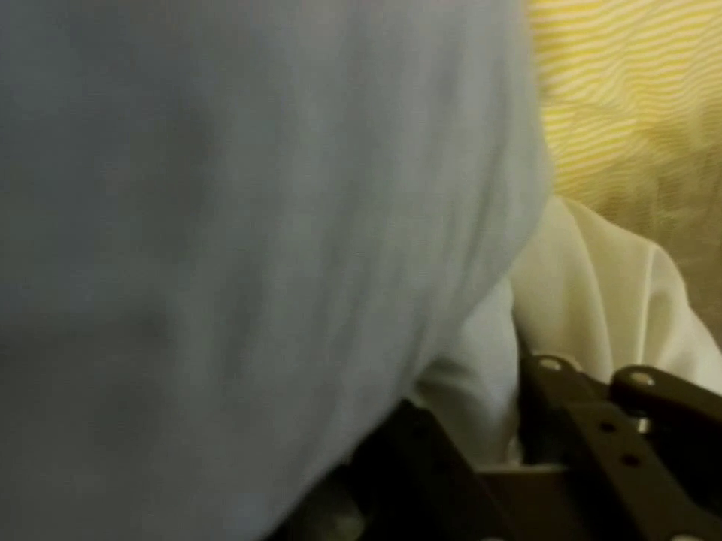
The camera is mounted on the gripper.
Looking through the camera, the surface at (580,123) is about 16.0 in away.
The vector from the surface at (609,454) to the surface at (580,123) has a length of 14.5 in.
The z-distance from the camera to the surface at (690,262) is 26.6 in.
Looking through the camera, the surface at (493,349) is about 5.1 in away.
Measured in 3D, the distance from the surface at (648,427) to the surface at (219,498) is 3.3 in.
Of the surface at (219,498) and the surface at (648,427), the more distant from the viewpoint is the surface at (648,427).
